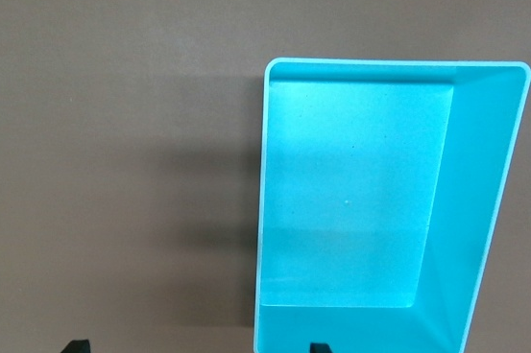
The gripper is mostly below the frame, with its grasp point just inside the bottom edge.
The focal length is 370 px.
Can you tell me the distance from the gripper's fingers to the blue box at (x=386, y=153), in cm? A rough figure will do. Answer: 38 centimetres.
